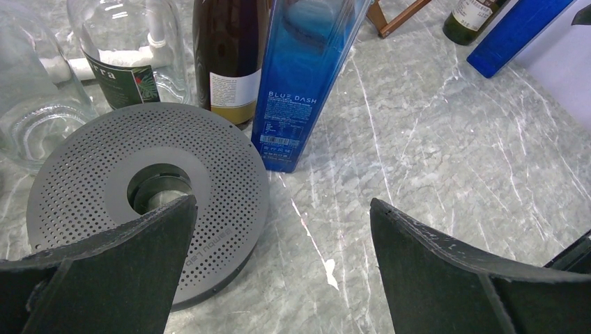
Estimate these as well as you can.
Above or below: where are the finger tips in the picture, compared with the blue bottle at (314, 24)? below
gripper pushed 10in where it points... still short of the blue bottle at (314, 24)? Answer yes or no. no
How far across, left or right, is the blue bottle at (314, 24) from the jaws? right 1.8cm
